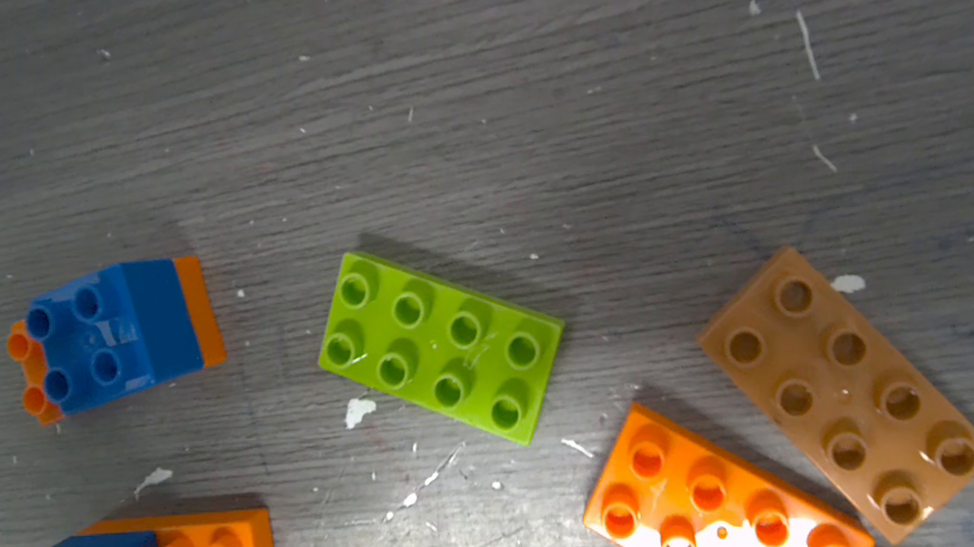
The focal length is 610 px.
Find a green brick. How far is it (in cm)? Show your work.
Location: (428, 342)
Edges: (330, 310), (546, 384)
Apparent size = sqrt((546 - 330)^2 + (384 - 310)^2) = 228 px
Physical size ≈ 6.2 cm
Depth = focal length * physical size / apparent size = 610 * 6.2 / 228 = 16.6 cm
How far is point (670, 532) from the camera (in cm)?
15.0
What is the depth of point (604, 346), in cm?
16.3
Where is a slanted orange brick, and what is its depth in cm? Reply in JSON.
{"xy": [683, 504], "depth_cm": 15.3}
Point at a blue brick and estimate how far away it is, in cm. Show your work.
Location: (113, 326)
Edges: (91, 276), (131, 392)
Apparent size = sqrt((131 - 91)^2 + (392 - 276)^2) = 123 px
Physical size ≈ 3.0 cm
Depth = focal length * physical size / apparent size = 610 * 3.0 / 123 = 14.9 cm
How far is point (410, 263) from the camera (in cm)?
17.3
